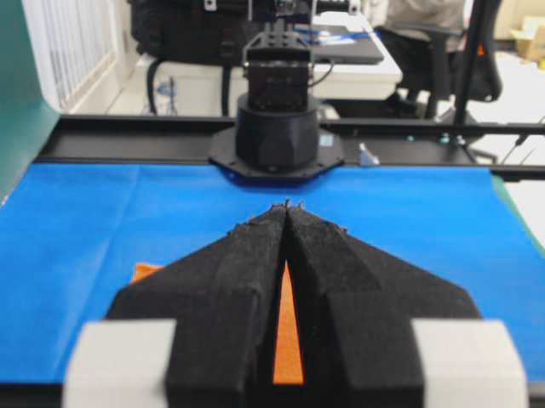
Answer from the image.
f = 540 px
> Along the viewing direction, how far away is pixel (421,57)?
about 77.9 inches
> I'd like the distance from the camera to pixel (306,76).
about 28.9 inches
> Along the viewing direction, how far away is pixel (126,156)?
about 33.1 inches
